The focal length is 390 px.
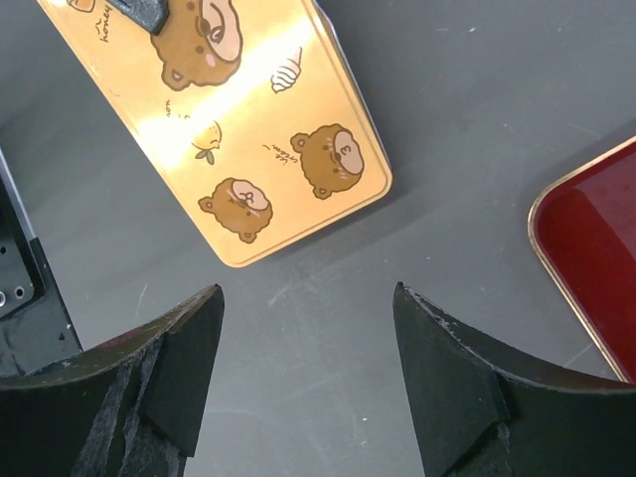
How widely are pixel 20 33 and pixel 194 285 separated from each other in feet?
0.926

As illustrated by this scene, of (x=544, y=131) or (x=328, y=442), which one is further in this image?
(x=328, y=442)

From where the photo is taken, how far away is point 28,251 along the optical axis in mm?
332

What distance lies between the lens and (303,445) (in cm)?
27.4

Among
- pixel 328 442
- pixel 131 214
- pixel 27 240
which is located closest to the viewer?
pixel 328 442

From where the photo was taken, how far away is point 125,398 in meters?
0.072

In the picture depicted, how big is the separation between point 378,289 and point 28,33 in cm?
37.7

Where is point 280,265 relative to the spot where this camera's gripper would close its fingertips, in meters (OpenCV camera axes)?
(-0.023, -0.003, 0.133)

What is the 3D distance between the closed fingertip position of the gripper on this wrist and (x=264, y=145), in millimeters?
99

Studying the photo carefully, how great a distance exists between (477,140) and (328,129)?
0.108m

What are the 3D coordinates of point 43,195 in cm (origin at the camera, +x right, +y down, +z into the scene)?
(-23.8, -4.0, 33.4)

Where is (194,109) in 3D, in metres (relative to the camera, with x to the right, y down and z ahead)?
(-0.065, -0.070, 0.204)

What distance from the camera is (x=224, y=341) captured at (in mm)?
291

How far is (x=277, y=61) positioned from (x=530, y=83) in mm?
164

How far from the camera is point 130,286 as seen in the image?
31.1 centimetres

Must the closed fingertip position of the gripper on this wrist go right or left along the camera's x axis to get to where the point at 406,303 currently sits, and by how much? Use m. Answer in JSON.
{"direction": "right", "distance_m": 0.034}

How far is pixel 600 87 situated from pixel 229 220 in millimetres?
240

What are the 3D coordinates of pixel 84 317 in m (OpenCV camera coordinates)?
(-0.193, 0.063, 0.320)

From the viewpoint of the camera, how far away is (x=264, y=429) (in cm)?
28.1

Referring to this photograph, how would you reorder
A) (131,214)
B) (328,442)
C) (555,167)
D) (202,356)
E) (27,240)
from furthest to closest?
1. (27,240)
2. (131,214)
3. (328,442)
4. (555,167)
5. (202,356)

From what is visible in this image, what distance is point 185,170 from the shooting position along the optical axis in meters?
0.218

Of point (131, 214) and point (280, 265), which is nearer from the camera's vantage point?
point (280, 265)

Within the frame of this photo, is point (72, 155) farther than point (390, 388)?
Yes

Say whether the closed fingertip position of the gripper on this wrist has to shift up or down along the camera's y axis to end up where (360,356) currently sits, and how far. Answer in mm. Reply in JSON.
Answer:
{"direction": "down", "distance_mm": 58}

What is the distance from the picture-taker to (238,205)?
226mm

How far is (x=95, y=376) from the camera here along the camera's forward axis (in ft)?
0.219

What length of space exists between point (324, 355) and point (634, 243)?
0.203 m
